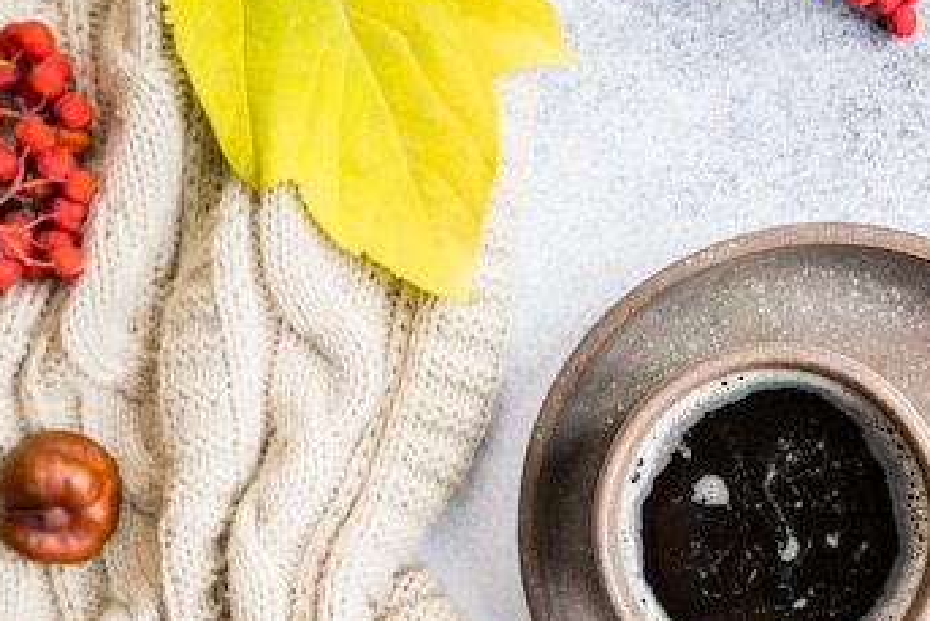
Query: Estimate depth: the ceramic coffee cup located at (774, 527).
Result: approximately 59.0 centimeters
